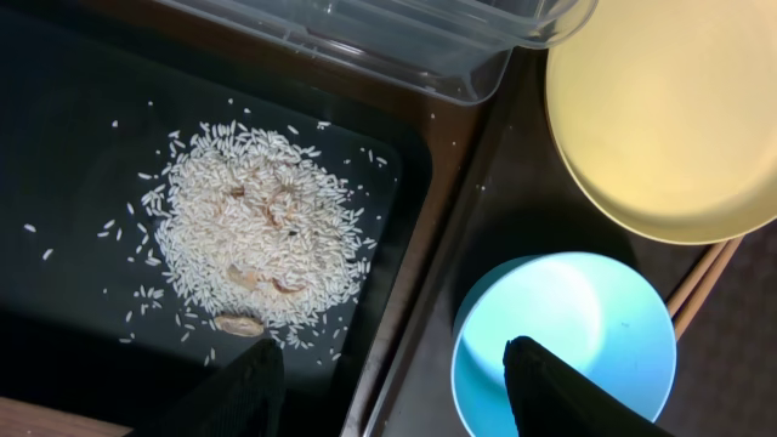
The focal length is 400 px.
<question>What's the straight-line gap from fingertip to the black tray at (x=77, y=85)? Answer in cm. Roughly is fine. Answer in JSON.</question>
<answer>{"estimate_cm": 23}</answer>
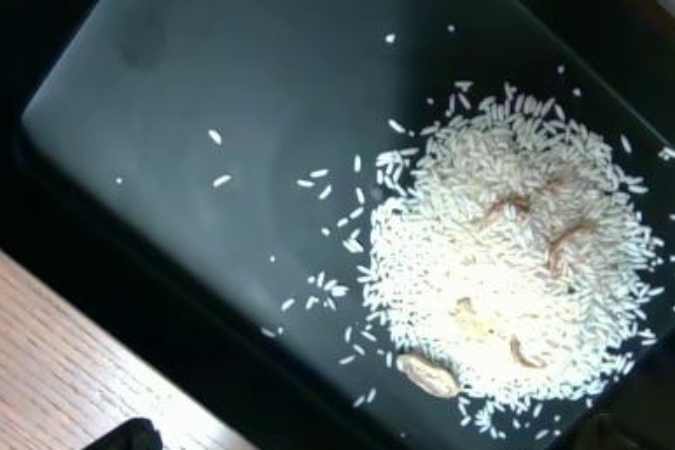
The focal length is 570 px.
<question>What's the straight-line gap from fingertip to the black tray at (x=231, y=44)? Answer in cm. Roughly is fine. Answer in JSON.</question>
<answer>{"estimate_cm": 16}</answer>
